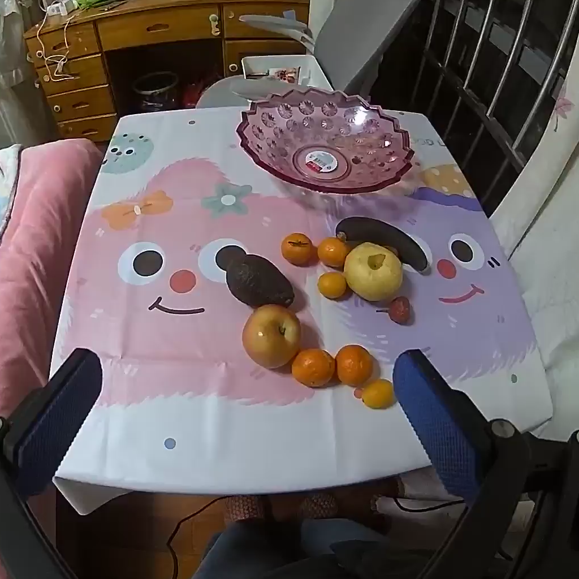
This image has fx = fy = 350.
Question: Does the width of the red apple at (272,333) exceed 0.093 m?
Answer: no

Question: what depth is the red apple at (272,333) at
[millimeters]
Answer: Looks like 340 mm.

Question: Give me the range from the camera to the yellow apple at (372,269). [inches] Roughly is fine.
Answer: Somewhere near 15 in.

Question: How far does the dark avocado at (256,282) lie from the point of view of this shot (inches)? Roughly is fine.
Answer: Around 15 in.

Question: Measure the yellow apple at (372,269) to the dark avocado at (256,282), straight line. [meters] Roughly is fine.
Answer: Best guess: 0.14 m.

